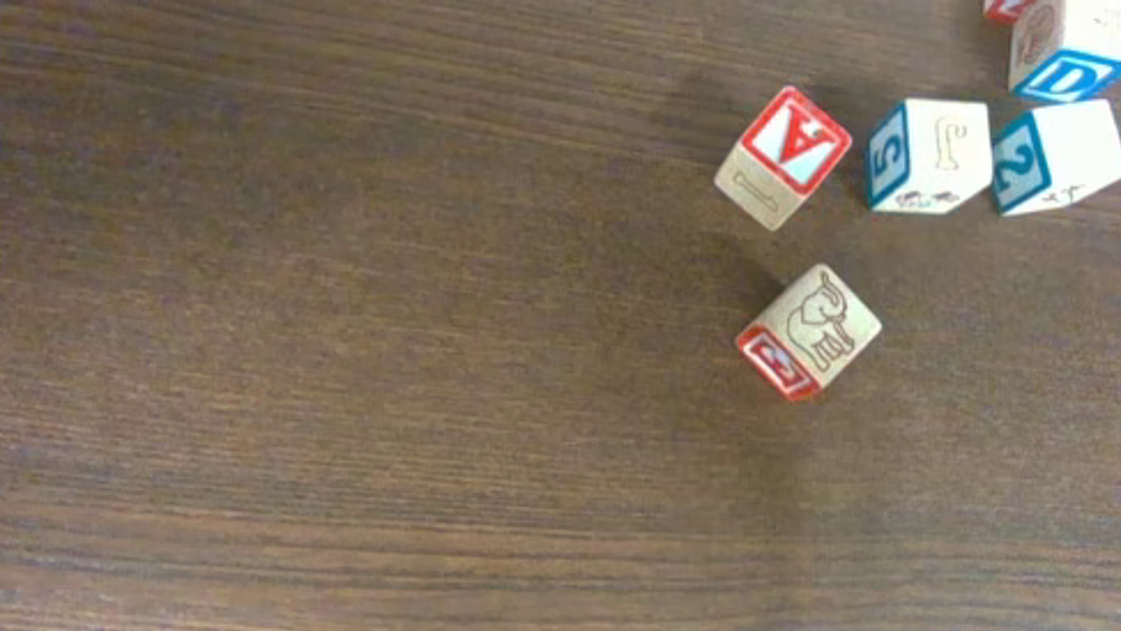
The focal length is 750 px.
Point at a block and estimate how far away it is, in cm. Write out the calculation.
Position in the image: (792, 146)
Edge pixels: (749, 132), (816, 187)
Size in the image = √((816 − 749)² + (187 − 132)²) = 87 px
Actual size ≈ 2.9 cm
Distance = focal length × actual size ÷ size in the image = 750 × 2.9 ÷ 87 = 25.0 cm
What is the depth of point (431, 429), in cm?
25.4
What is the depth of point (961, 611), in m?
0.267
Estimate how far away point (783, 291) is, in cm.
25.3
